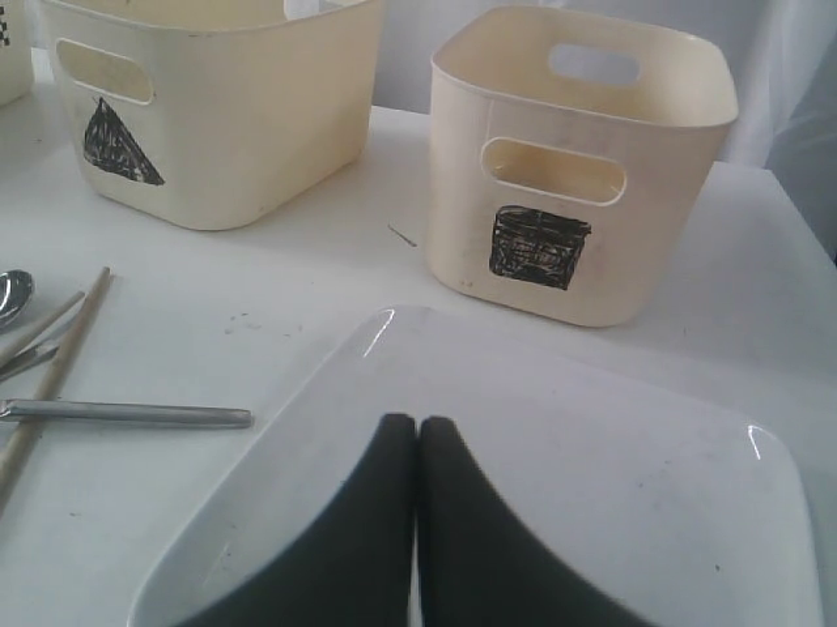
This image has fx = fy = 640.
- the white plate at (651, 486) or the spoon at (21, 294) closer to end-of-arm tool: the white plate
